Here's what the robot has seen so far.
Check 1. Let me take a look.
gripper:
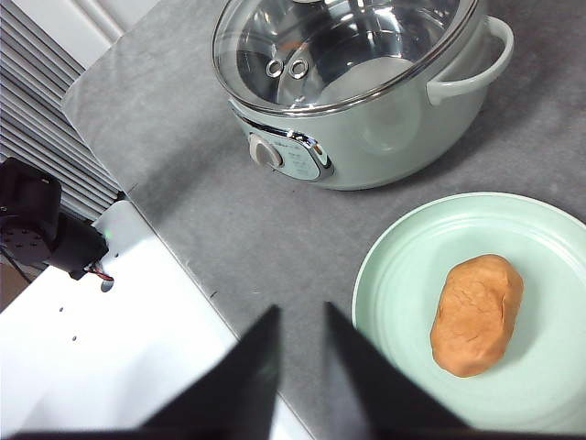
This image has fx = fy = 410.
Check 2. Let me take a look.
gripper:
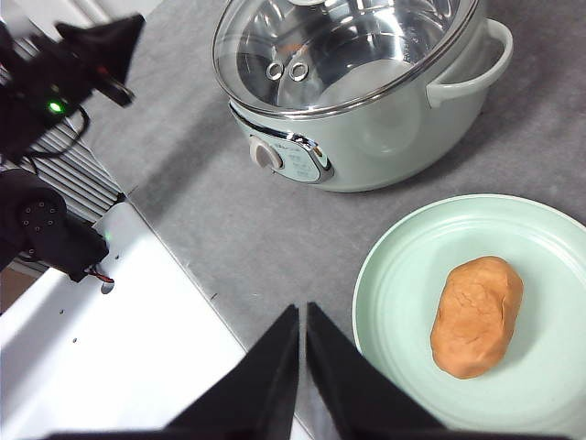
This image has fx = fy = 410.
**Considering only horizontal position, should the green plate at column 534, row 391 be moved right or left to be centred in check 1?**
left

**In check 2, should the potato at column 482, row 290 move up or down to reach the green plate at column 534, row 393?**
down

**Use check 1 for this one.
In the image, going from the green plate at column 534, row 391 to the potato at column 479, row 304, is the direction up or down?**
up

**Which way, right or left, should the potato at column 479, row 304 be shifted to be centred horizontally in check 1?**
left

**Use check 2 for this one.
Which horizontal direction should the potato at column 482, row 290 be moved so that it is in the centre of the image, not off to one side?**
left

